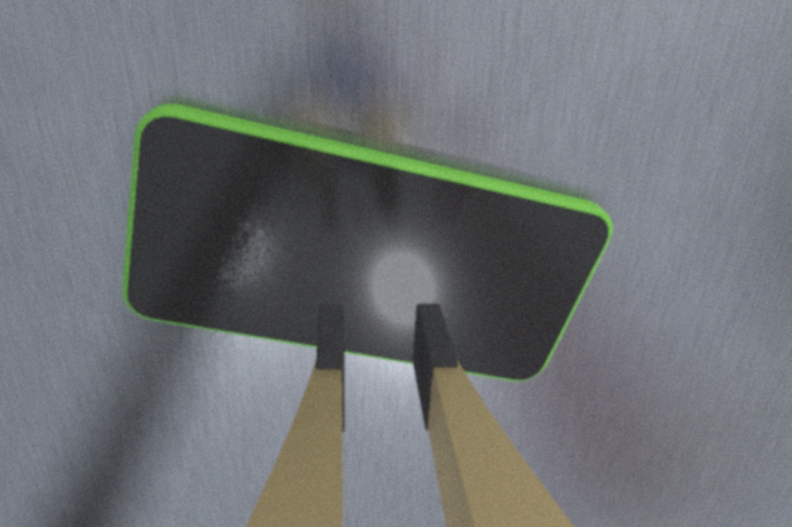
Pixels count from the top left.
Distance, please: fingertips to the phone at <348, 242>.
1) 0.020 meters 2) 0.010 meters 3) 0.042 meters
3
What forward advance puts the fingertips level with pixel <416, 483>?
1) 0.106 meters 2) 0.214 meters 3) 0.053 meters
3
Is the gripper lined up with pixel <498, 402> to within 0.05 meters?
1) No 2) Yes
1
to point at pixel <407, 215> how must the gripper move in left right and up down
Right: 0.011 meters, up: 0.016 meters
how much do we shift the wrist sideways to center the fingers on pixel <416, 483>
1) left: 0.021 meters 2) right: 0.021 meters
2
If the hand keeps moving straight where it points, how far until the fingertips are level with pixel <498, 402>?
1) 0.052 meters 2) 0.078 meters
1
